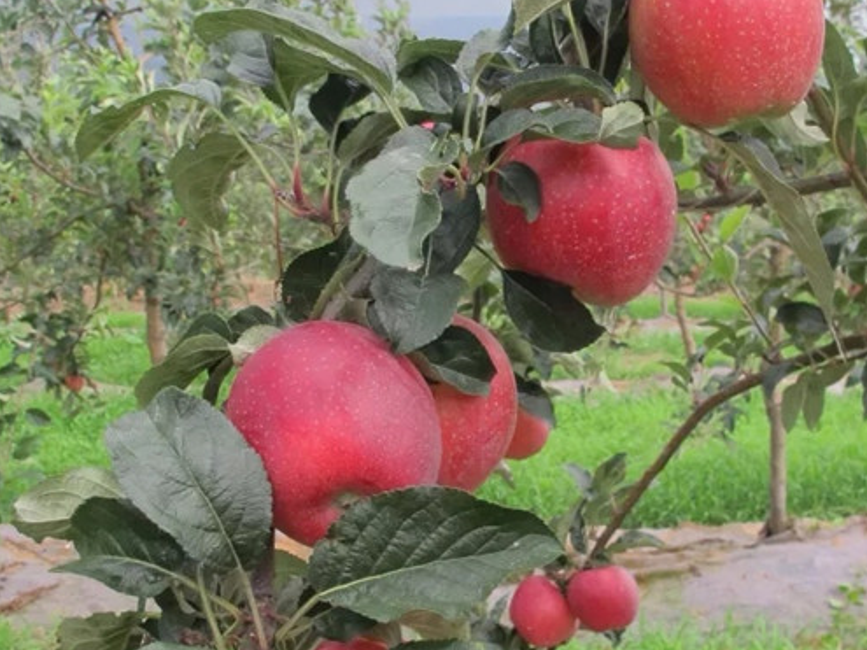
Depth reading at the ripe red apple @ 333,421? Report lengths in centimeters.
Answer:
That's 70.7 cm.
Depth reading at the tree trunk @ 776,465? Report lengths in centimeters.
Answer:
That's 410.7 cm.
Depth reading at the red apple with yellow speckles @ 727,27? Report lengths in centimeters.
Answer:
That's 79.7 cm.
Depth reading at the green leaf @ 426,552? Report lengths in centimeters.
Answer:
That's 67.6 cm.
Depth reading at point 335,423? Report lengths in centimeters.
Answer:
That's 70.7 cm.
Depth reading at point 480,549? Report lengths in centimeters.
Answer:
That's 67.4 cm.
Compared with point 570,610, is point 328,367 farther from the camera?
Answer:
No.
